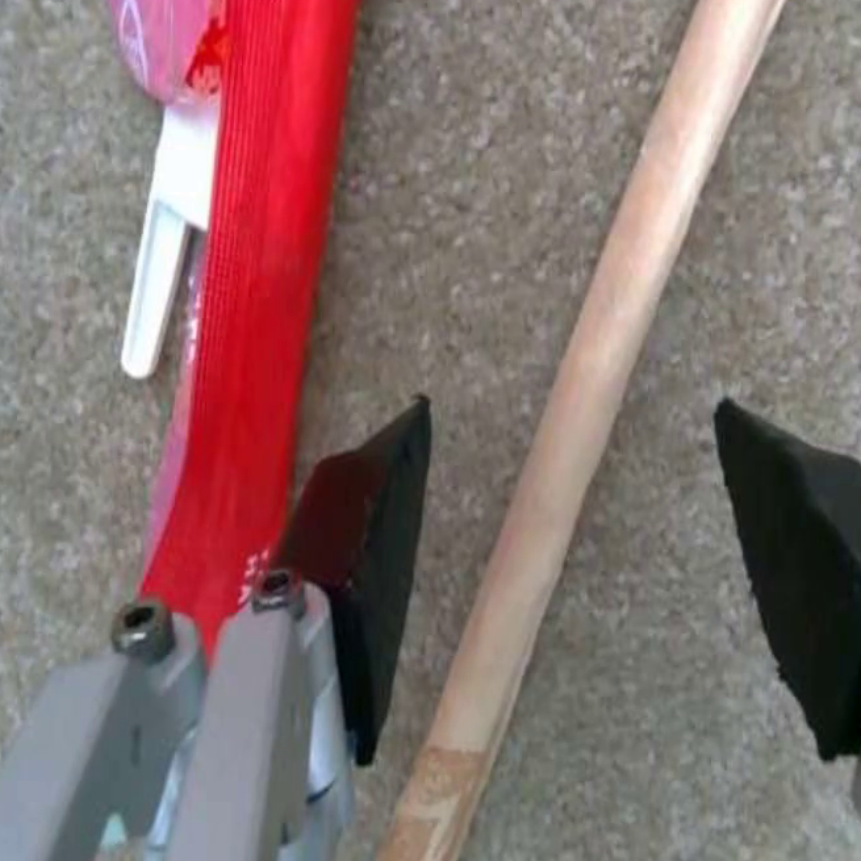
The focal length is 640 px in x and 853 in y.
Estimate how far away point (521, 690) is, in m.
0.166
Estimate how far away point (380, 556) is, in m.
0.095
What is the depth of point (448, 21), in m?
0.147
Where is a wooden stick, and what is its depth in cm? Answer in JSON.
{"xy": [437, 791], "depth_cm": 15.9}
